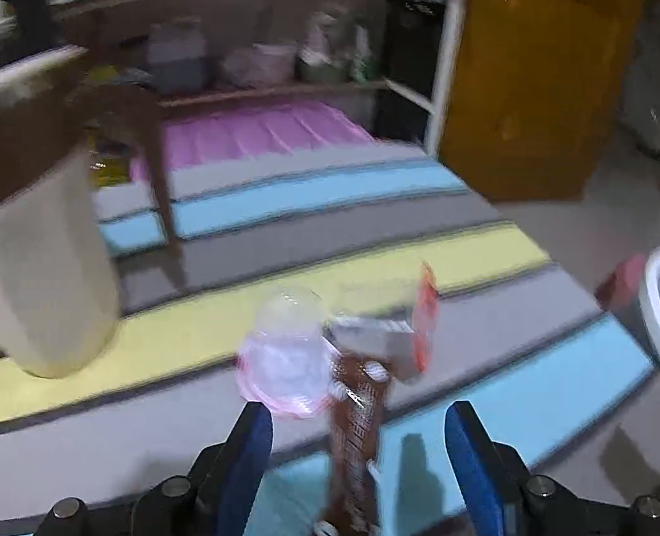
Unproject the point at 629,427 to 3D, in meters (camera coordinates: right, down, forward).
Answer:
(0.149, 0.077, 0.142)

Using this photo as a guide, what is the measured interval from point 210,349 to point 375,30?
1.22 m

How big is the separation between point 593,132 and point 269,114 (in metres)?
1.23

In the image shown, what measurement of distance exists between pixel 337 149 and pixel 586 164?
1489mm

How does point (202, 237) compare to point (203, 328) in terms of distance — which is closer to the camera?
point (203, 328)

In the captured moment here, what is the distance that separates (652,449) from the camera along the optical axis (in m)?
0.13

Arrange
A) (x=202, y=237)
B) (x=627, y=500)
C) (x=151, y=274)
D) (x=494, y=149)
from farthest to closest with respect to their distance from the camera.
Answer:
(x=494, y=149) > (x=202, y=237) > (x=151, y=274) > (x=627, y=500)

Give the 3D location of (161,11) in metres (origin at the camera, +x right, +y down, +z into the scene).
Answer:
(-0.472, -0.713, 0.840)

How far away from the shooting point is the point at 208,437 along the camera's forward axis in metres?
0.14

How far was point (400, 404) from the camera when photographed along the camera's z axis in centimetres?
15.7

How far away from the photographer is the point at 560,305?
0.685 ft

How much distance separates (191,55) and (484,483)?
107.6cm

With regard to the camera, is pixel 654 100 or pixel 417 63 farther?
pixel 654 100

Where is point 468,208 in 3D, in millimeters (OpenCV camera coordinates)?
(106, -47, 288)

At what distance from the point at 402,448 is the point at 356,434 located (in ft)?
0.07

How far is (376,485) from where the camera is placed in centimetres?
11.9

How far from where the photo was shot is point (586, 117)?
3.876 ft

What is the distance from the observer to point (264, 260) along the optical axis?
228 millimetres

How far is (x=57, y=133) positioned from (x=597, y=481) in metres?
0.26

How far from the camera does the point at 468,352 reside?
0.18 meters

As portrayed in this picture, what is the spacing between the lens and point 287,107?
102.0 centimetres

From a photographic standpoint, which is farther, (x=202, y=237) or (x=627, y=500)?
(x=202, y=237)

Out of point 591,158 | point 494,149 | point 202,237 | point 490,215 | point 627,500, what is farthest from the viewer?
point 591,158
